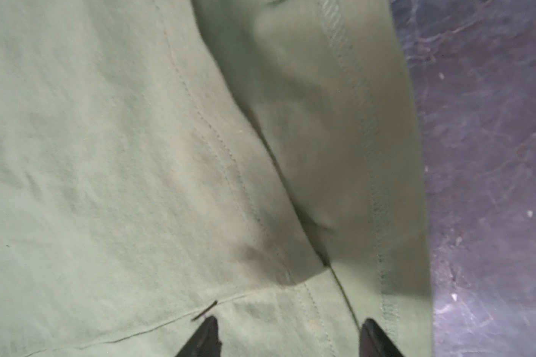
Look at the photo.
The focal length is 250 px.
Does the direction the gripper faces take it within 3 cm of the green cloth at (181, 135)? nope
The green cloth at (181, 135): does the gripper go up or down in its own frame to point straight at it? up
